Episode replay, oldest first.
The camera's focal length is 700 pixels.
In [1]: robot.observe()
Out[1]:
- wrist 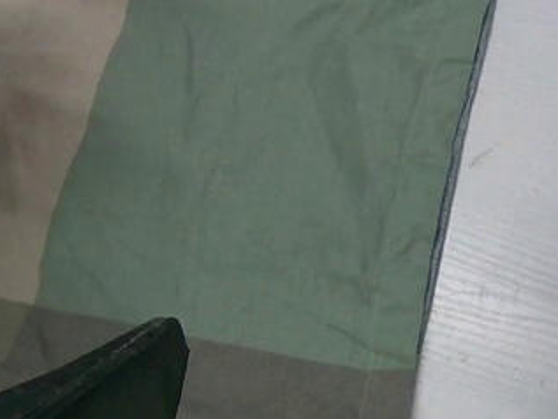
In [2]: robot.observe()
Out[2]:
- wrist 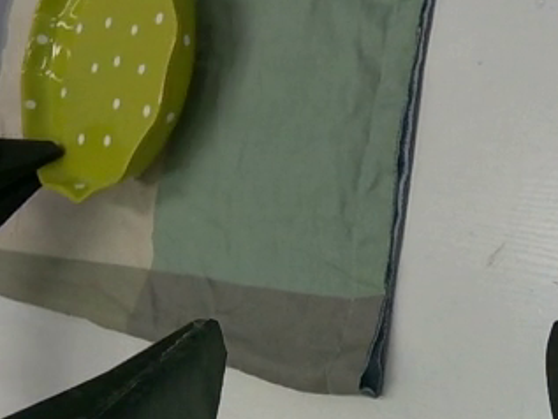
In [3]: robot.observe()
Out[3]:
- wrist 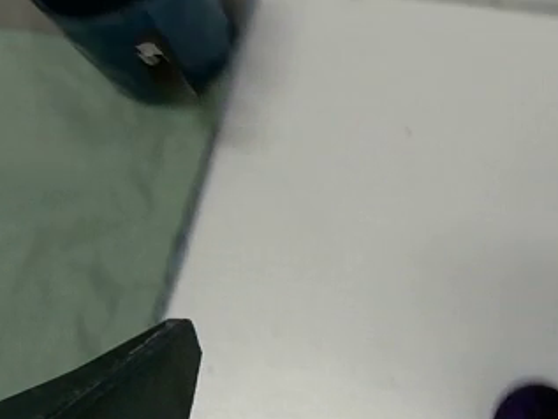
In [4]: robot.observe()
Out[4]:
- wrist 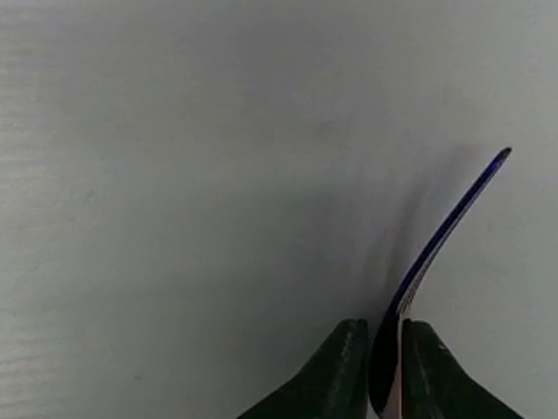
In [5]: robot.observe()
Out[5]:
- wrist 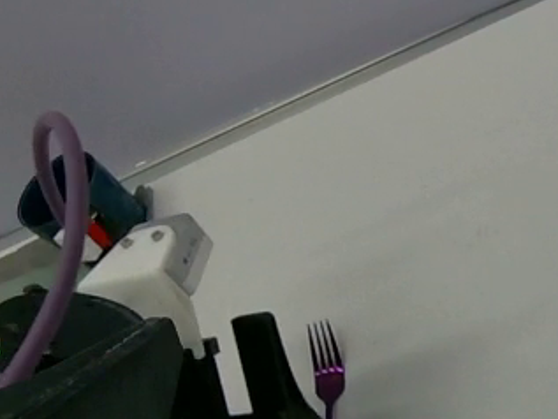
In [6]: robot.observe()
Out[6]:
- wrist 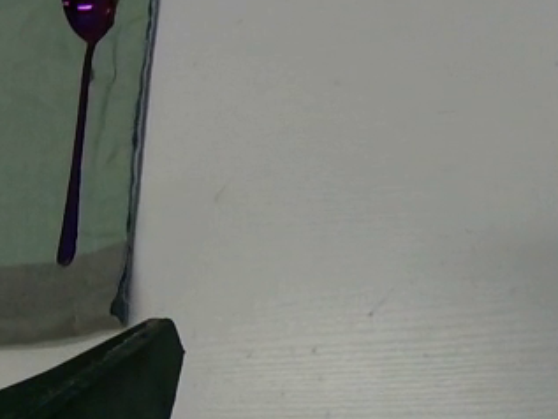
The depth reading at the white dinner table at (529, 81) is 36.9 cm.
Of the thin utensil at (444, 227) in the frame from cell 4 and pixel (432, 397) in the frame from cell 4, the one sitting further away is the thin utensil at (444, 227) in the frame from cell 4.
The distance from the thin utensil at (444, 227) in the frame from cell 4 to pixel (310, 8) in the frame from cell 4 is 5.4 cm.
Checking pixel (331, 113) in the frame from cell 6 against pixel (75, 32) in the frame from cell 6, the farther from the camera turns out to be pixel (75, 32) in the frame from cell 6.
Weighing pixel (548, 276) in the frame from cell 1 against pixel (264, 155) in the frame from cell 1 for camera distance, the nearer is pixel (548, 276) in the frame from cell 1.
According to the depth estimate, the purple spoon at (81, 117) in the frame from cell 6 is 46.8 cm from the camera.
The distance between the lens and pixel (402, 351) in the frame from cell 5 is 49.5 cm.
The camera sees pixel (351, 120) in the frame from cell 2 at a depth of 37.7 cm.
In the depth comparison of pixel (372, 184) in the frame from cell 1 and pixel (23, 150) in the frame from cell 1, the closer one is pixel (372, 184) in the frame from cell 1.
